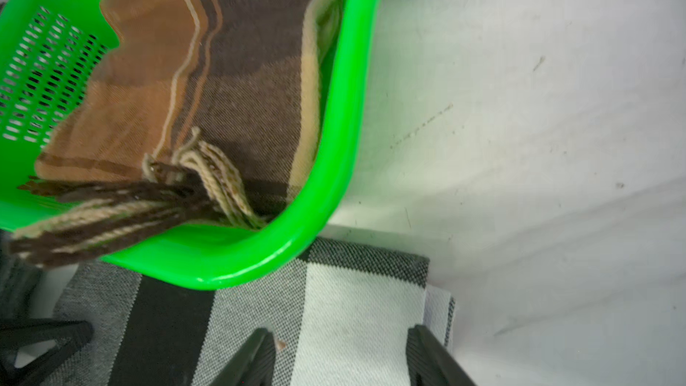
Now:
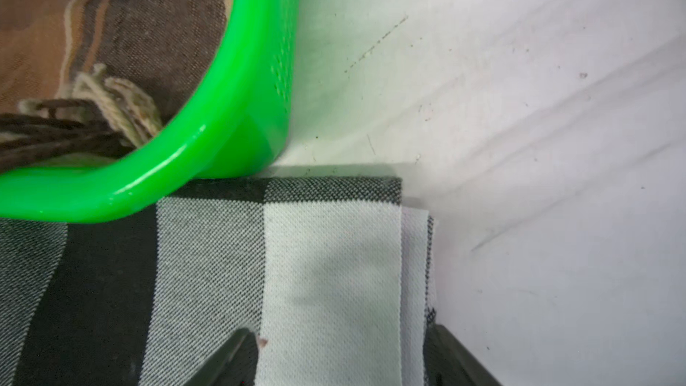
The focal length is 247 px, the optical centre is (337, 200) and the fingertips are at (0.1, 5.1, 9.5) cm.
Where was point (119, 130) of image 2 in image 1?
[214, 198]
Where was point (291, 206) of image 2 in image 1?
[330, 269]
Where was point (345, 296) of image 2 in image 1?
[368, 357]
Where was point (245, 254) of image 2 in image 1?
[287, 302]
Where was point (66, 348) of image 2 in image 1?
[138, 358]
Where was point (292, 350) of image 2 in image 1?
out of view
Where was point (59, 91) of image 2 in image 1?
[161, 143]
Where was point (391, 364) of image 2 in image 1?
out of view
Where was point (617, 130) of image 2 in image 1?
[650, 245]
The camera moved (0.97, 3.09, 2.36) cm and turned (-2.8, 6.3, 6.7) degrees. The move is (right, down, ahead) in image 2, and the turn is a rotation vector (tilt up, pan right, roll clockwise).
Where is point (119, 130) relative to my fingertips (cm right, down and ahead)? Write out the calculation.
Same point in image 1: (214, 198)
Lens distortion: small
Corrected for the turn = (214, 198) rotated by (2.8, -6.3, -6.7) degrees = (178, 202)
Shift in y = 202 − 130 = 72 px
Pixels from centre = 202 − 200 = 2 px
Depth = (focal length × move down − pixels from centre × move ahead) ÷ shift = (247 × 3.09 − 2 × 2.36) ÷ 72 = (763.23 − 4.72) ÷ 72 = 758.51 ÷ 72 = 10.5 cm
Right of the camera ≈ -9.3 cm
Down from the camera ≈ -2.8 cm
From the fingertips = (right, down, depth) − fingertips = (-9.3, -2.8, 10.5) − (0.1, 5.1, 9.5) = (-9.4, -7.9, 1.0) cm
Between the fingers? no
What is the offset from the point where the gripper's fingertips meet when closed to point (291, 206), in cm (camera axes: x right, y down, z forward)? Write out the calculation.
Same point in image 1: (330, 269)
Lens distortion: small, but non-square pixels can throw off triangulation
Estimated depth ≈ 13.0 cm
Right of the camera = (x − centre x) × depth ÷ focal length = (291 − 337) × 13.0 ÷ 247 = -2.4 cm
Down from the camera = (y − centre y) × depth ÷ focal length = (206 − 200) × 13.0 ÷ 247 = 0.3 cm
From the fingertips = (right, down, depth) − fingertips = (-2.4, 0.3, 13.0) − (0.1, 5.1, 9.5) = (-2.5, -4.8, 3.5) cm
Between the fingers? no
